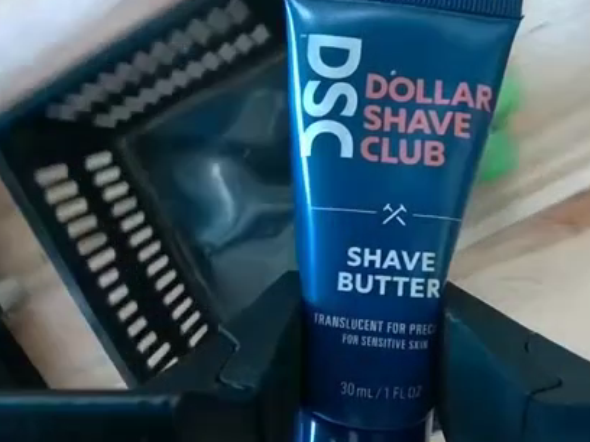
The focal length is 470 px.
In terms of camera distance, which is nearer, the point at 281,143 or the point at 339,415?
the point at 339,415

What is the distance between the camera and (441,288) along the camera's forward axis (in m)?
0.084

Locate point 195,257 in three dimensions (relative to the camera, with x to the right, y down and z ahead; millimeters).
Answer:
(-43, 16, 209)

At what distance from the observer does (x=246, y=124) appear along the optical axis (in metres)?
0.191

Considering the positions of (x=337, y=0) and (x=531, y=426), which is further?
(x=337, y=0)

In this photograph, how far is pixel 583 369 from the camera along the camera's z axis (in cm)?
6.0

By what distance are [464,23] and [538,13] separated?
113 mm

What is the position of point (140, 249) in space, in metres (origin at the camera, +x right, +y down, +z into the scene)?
(-0.062, 0.011, 0.193)

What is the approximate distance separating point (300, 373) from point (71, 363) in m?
0.187

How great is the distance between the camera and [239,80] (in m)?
0.187

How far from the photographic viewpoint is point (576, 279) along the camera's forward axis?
0.625 ft

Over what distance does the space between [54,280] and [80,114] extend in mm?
95

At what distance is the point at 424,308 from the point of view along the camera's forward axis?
0.272 feet

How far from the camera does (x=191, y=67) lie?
0.545ft

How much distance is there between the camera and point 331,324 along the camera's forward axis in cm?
8.5

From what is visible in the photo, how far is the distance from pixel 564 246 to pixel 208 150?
152mm

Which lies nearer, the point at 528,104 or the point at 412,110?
the point at 412,110

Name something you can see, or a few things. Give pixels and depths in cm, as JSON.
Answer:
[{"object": "dark navy tube", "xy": [386, 197], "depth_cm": 8.2}]
